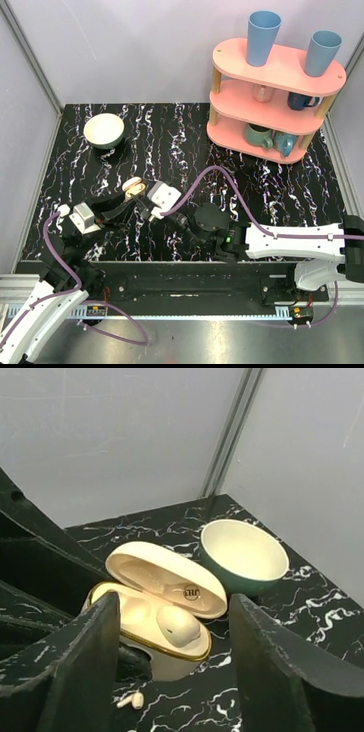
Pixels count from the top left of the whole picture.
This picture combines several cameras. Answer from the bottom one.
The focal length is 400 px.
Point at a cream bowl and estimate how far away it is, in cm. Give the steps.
Position in the image: (245, 551)
Edges: (209, 523), (273, 587)
Apparent size = √((273 - 209)² + (587 - 523)²) = 91 px
Real size ≈ 15.4 cm
Distance from the camera = focal length · real size / apparent size = 400 · 15.4 / 91 = 67.7 cm
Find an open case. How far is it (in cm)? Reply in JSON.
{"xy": [153, 618], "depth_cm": 15.5}
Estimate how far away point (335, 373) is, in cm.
68.0
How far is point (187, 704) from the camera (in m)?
0.499
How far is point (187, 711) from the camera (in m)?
0.492
